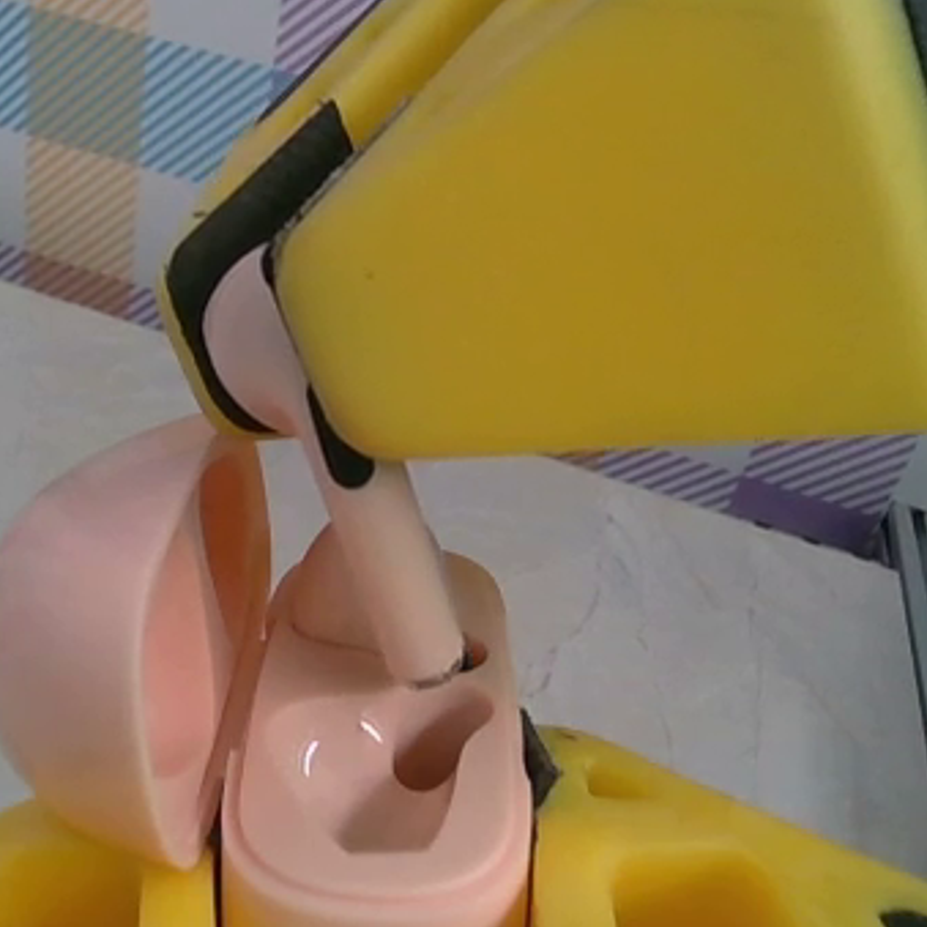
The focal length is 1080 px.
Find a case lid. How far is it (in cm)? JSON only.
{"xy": [127, 589], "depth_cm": 6.3}
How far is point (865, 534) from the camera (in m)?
0.680
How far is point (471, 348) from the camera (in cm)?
6.3
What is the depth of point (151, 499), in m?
0.070
